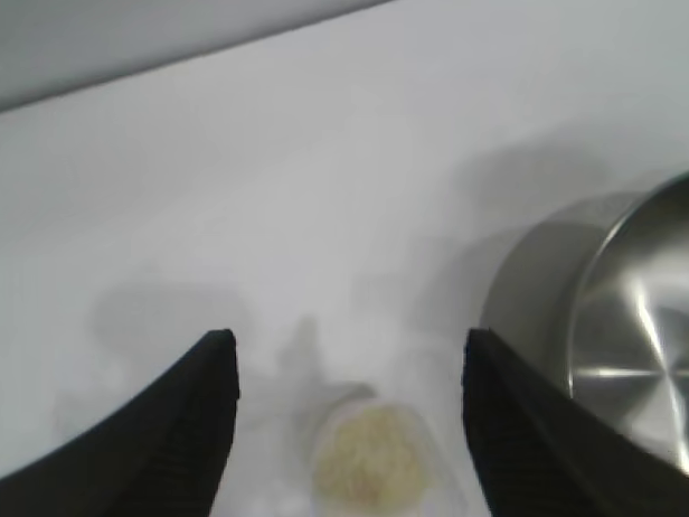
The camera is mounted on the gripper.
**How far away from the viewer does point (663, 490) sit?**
6.8 centimetres

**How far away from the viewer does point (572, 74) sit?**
38.2 centimetres

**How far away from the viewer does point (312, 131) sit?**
35.4 centimetres

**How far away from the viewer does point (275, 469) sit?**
31.9 centimetres

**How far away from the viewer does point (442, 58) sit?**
37.3 centimetres

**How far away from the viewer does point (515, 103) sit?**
37.3 centimetres

